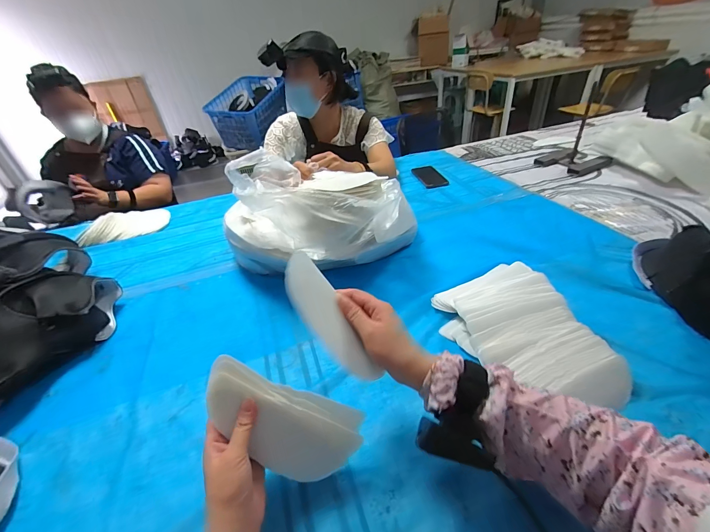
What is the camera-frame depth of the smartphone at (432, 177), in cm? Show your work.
Opposite edges: (411, 169), (449, 183)
Real span across the view ~ 13.8 cm
Span in pixels = sqrt((449 - 411)**2 + (183 - 169)**2) = 40 px
Focal length ~ 320 px
Depth = focal length * real span / span in pixels = 320 * 13.8 / 40 = 110.4 cm
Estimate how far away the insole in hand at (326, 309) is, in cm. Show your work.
Opposite edges: (292, 253), (376, 379)
Real span across the view ~ 17.2 cm
Span in pixels = sqrt((376 - 292)**2 + (379 - 253)**2) = 151 px
Depth = focal length * real span / span in pixels = 320 * 17.2 / 151 = 36.5 cm
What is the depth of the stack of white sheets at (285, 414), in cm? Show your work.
Opposite edges: (207, 383), (359, 447)
Real span across the view ~ 18.3 cm
Span in pixels = sqrt((359 - 207)**2 + (447 - 383)**2) = 165 px
Depth = focal length * real span / span in pixels = 320 * 18.3 / 165 = 35.5 cm
